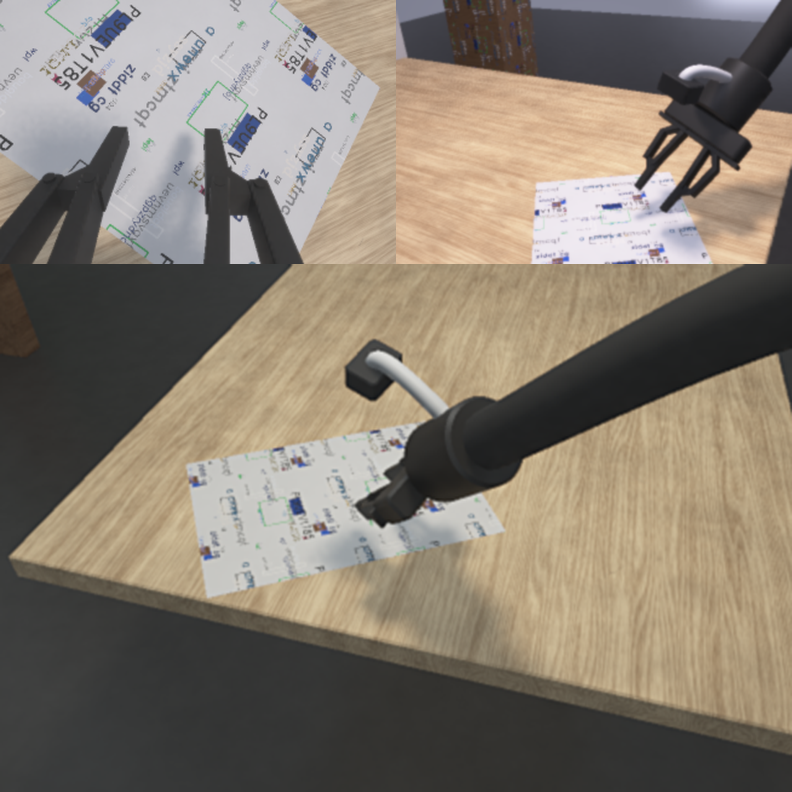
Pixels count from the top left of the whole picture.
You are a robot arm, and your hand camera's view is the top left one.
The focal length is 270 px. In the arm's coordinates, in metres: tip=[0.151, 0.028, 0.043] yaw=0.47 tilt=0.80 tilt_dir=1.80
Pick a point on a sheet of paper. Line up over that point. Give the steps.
Sheet of paper: pixel (135, 51)
Where the gripper would land if it went straight down: (157, 144)
Error right in the image ≈ -0.019 m
Error up in the image ≈ 0.061 m
Image right, in the arm's axes = (cos(yaw), sin(yaw)) = (cos(0.47), sin(0.47)) = (0.892, 0.453)
Image up, in the arm's axes = (-sin(yaw), cos(yaw)) = (-0.453, 0.892)
Move = error right · image right + error up · image up = -0.019 · (0.892, 0.453) + 0.061 · (-0.453, 0.892) = (-0.045, 0.046) m
New position = tip + move = (0.151, 0.028) + (-0.045, 0.046) = (0.106, 0.074) m
Length of the move = √((-0.045)² + 0.046²) = 0.064 m
Lined up already (within 0.02 m)? 0.064 ≥ 0.02, so no
